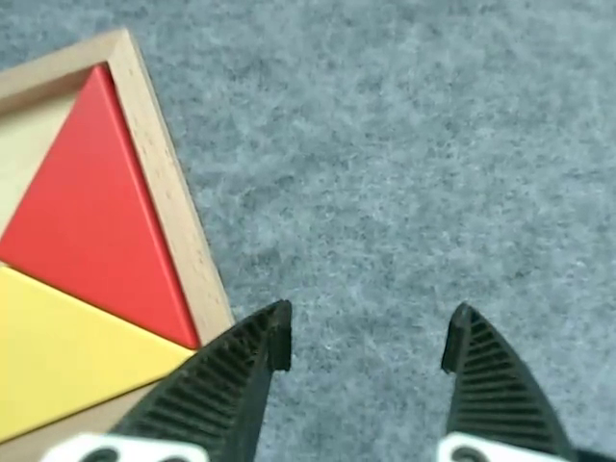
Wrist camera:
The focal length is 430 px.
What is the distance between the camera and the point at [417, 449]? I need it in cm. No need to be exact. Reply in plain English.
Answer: Approximately 13 cm.
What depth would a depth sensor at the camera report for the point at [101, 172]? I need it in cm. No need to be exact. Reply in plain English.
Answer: 14 cm from the camera.
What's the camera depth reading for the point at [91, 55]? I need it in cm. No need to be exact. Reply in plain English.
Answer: It's about 14 cm away.
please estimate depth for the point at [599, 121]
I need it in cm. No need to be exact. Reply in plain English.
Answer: About 15 cm.
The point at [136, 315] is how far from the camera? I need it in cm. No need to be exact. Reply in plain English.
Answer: About 13 cm.
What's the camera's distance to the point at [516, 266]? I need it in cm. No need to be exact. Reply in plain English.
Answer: Maybe 14 cm.
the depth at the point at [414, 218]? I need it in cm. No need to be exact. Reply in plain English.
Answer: I'd say 14 cm.
